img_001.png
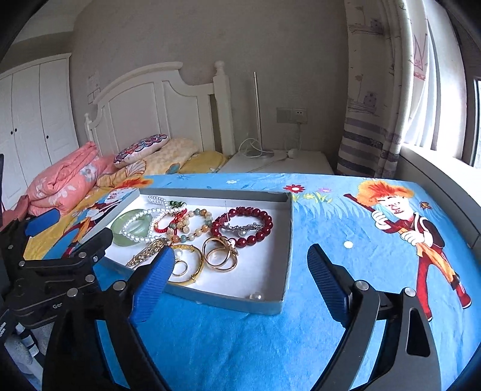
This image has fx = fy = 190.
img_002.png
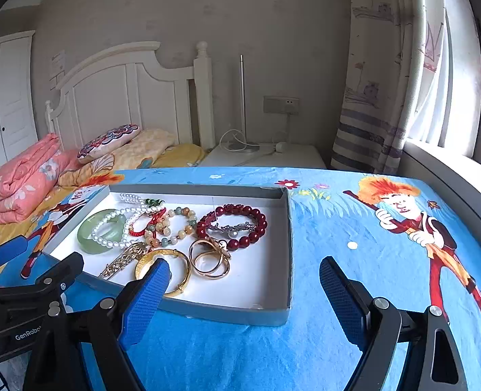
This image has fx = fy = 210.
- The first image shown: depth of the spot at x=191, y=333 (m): 0.131
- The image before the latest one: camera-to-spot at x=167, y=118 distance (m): 1.086
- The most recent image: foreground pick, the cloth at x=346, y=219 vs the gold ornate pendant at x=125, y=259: gold ornate pendant
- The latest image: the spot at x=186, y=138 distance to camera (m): 1.103
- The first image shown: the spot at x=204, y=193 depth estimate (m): 0.300
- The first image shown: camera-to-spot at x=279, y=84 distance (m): 0.869
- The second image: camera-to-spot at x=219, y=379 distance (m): 0.104
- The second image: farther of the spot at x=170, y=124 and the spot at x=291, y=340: spot at x=170, y=124
